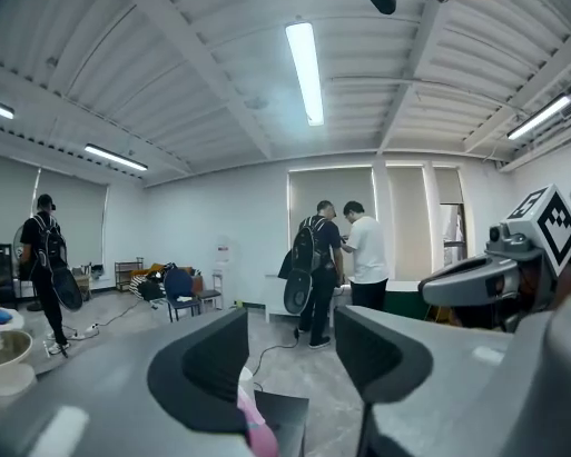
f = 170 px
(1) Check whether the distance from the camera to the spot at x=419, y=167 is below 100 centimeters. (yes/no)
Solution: no
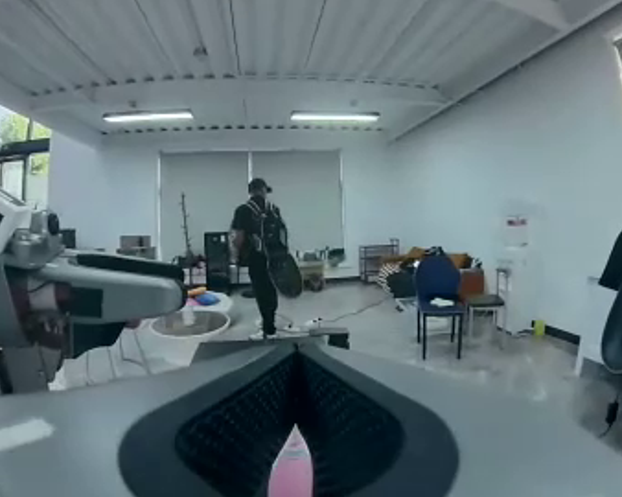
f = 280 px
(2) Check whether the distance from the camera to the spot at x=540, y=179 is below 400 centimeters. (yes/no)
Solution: yes
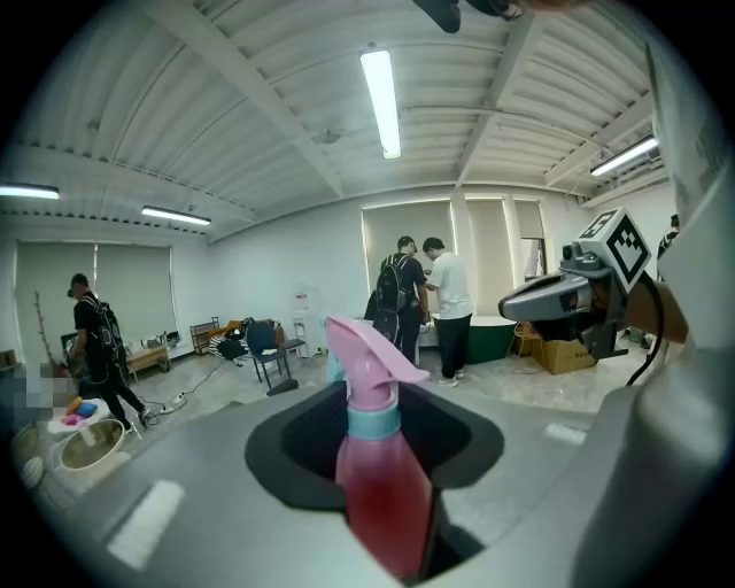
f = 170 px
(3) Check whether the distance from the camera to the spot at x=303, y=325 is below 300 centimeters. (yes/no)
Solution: yes
